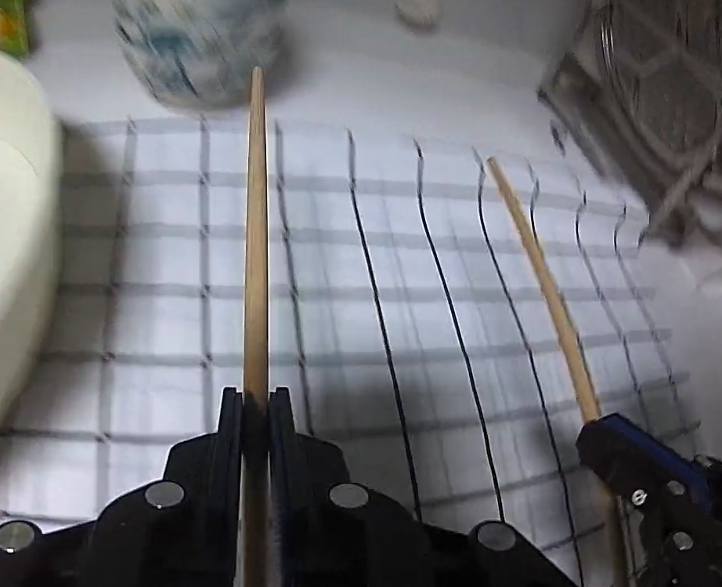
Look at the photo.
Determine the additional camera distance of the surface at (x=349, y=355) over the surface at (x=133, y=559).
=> Close to 0.186 m.
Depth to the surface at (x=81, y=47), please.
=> 0.329 m from the camera.
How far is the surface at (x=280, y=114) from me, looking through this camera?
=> It's 0.340 m away.
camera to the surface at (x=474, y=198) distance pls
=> About 0.329 m from the camera.
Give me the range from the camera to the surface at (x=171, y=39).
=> The camera is 0.244 m from the surface at (x=171, y=39).
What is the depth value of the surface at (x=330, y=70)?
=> Around 0.398 m.
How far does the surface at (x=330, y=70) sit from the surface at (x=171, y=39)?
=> Roughly 0.182 m.
